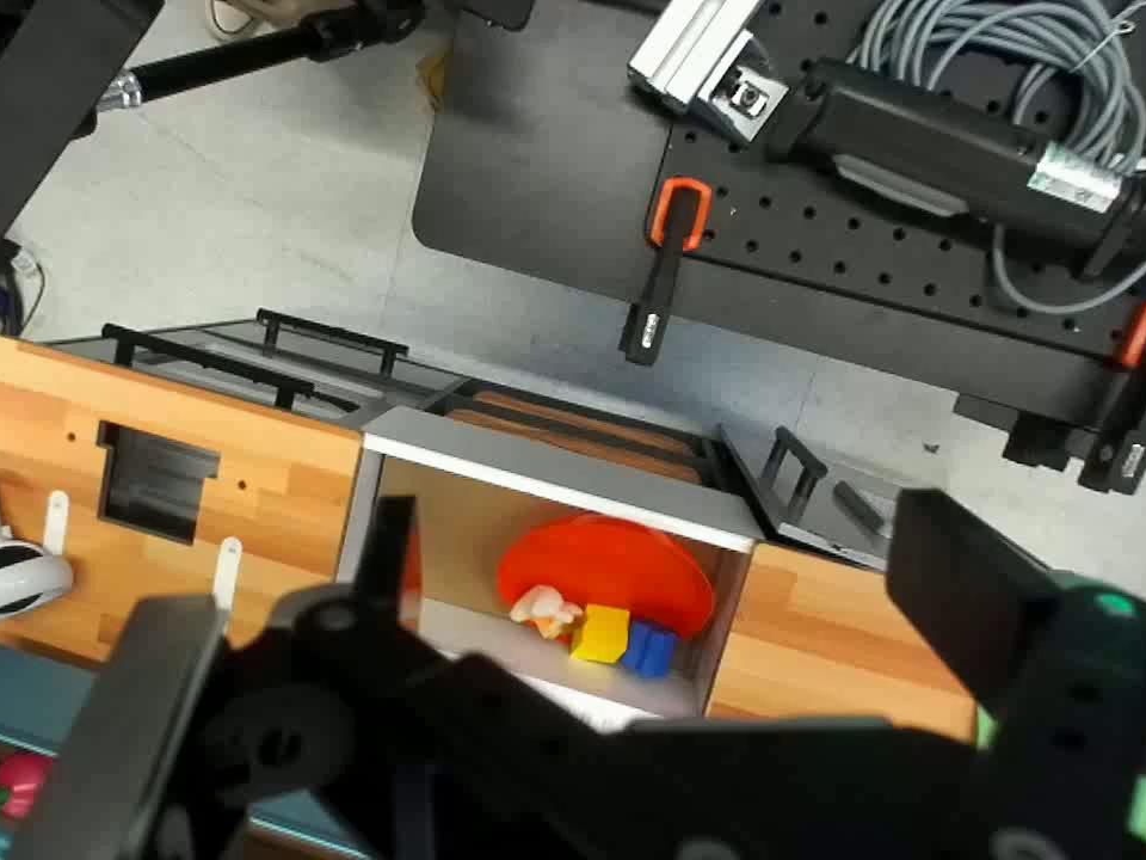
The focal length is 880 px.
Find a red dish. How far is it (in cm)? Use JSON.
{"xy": [614, 563], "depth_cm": 76.7}
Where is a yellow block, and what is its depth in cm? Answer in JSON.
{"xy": [598, 643], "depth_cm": 79.7}
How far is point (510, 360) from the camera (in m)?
1.357
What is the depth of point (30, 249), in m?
1.453
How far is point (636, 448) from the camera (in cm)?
111.0
